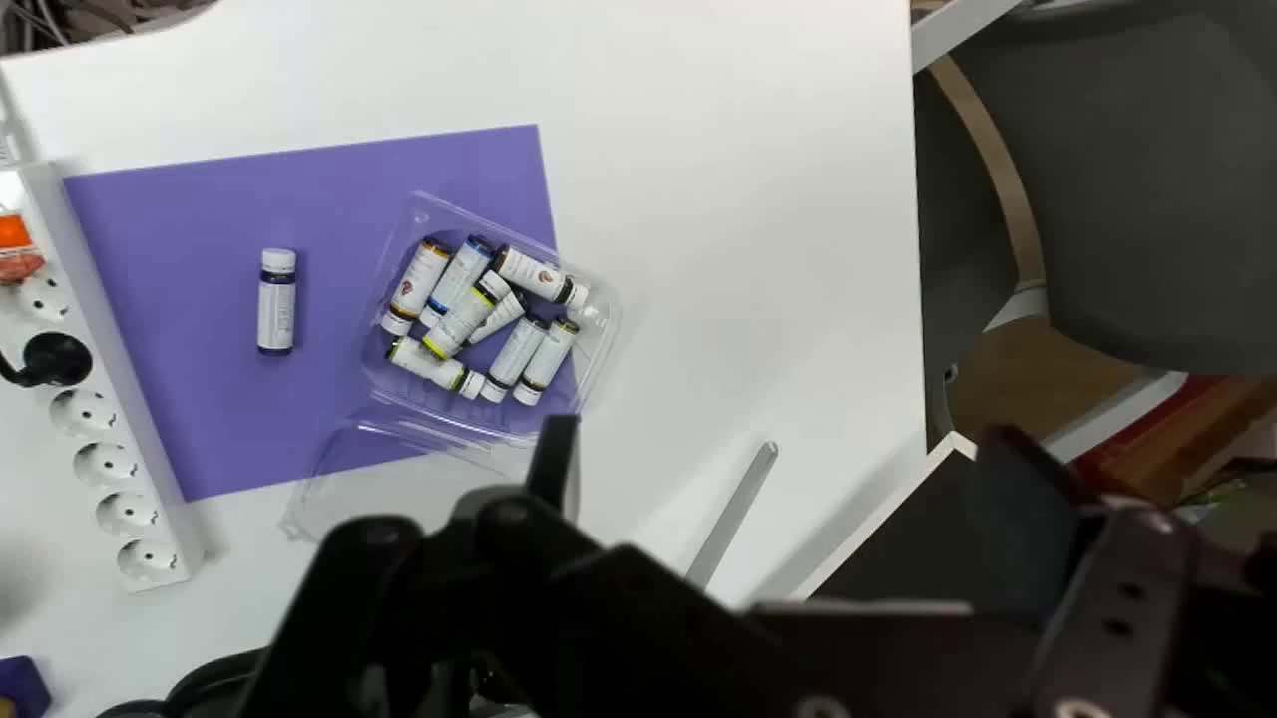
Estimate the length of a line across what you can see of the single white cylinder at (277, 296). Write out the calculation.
Physical span ≈ 7.7 cm
Edge pixels: (274, 351), (280, 248)
Span in pixels = √((280 - 274)² + (351 - 248)²) = 103 px
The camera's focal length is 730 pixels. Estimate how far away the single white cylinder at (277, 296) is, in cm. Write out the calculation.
Distance from the camera = focal length · physical span / span in pixels = 730 · 7.7 / 103 = 54.6 cm
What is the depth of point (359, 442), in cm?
60.9
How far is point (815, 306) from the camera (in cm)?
69.1
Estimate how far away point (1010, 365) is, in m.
1.585
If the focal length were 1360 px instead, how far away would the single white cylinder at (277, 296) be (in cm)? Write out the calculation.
Distance from the camera = focal length · physical span / span in pixels = 1360 · 7.7 / 103 = 101.7 cm
